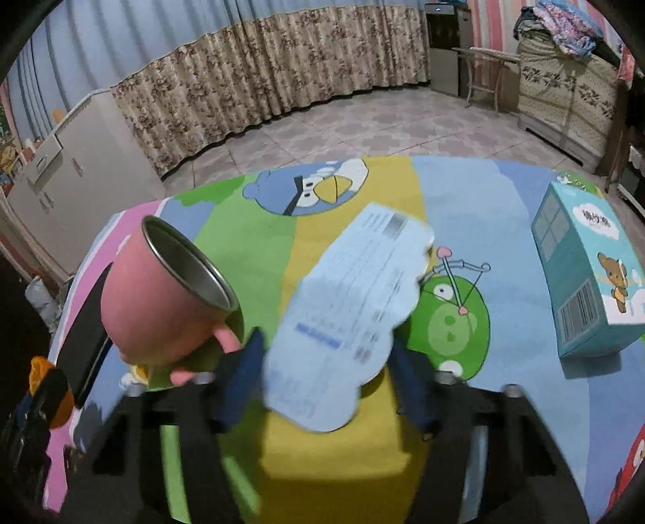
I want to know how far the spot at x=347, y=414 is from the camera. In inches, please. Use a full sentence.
From the lens, the spot at x=347, y=414 is about 3.6 in away.
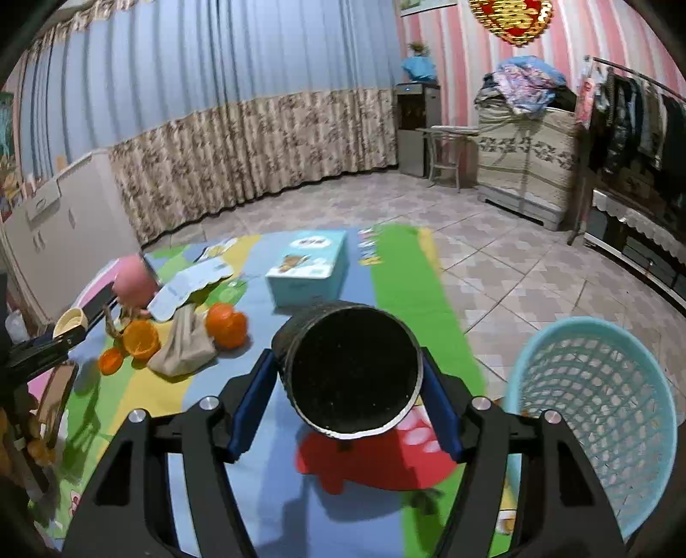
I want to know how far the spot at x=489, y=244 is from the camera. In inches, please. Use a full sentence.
From the lens, the spot at x=489, y=244 is about 52.0 in away.
